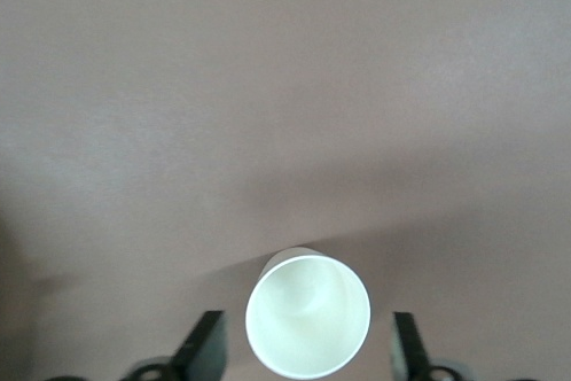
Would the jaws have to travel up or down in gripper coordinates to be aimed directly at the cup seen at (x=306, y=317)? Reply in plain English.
In the end effector's frame, pointing straight at the cup seen at (x=306, y=317) requires the gripper to move down.
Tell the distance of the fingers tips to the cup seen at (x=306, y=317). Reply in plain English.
From the end effector fingertips to the cup seen at (x=306, y=317) it is 0.180 metres.
